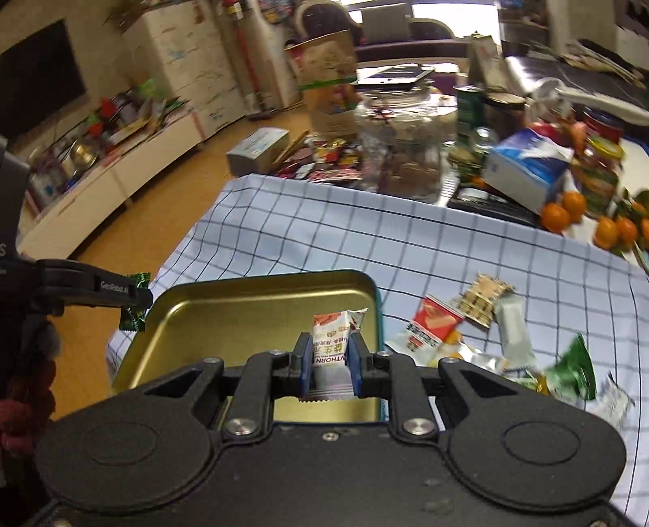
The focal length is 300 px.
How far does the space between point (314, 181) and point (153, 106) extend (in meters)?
1.94

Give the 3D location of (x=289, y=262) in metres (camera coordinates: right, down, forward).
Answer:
(-0.059, -0.006, 0.416)

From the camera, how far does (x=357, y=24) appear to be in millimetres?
1969

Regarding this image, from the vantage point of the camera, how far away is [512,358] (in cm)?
23.9

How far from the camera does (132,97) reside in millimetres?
1687

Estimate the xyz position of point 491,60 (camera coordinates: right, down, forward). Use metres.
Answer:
(0.328, -0.426, 0.454)

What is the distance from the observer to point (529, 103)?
51.4 centimetres

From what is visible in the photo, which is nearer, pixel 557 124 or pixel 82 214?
pixel 557 124

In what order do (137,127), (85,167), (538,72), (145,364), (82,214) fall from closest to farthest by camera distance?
(145,364) → (538,72) → (82,214) → (85,167) → (137,127)

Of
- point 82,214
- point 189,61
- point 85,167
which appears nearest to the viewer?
point 82,214

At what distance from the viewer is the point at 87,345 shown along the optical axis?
2.638ft

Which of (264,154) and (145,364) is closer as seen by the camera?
(145,364)

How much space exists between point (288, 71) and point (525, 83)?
1.96 metres

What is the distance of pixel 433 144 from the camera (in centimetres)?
37.9

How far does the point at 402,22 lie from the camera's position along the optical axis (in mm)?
1769

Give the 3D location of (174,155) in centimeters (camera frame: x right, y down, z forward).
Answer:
(-107.1, -75.0, 175.7)

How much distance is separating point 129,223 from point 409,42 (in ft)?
7.48

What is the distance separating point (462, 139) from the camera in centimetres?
49.8

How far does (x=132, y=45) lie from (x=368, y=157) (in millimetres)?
2413

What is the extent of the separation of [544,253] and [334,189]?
0.978ft

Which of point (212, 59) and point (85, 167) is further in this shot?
point (212, 59)

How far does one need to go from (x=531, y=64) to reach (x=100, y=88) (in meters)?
2.82

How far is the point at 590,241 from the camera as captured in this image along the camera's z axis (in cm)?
31.5
